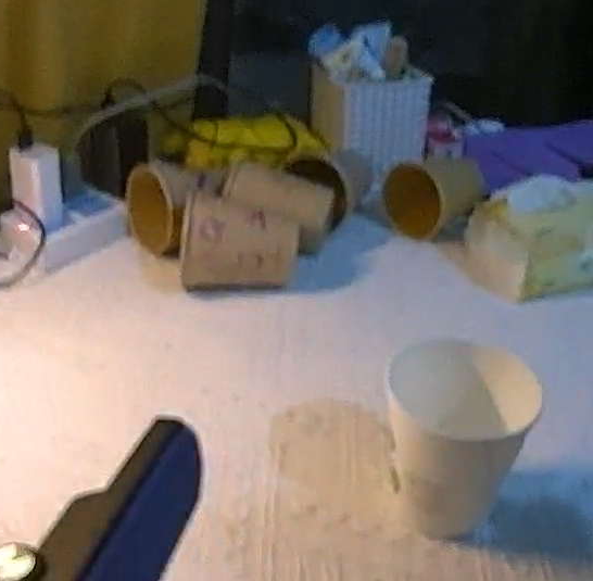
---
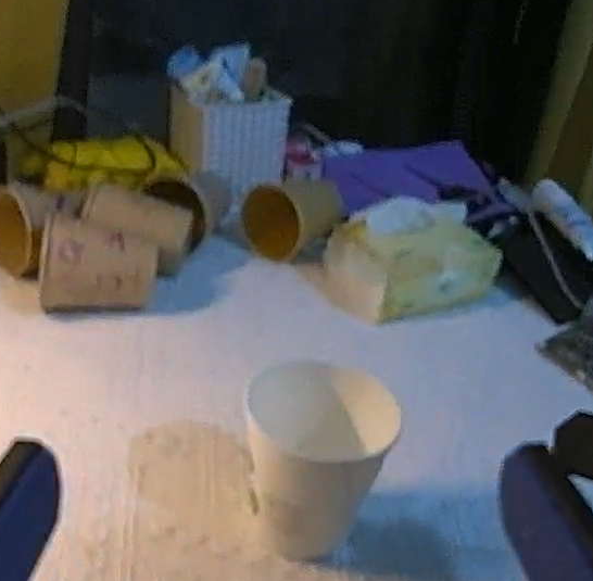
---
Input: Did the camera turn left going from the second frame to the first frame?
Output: yes
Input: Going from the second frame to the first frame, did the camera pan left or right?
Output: left
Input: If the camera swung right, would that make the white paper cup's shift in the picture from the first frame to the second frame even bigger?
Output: yes
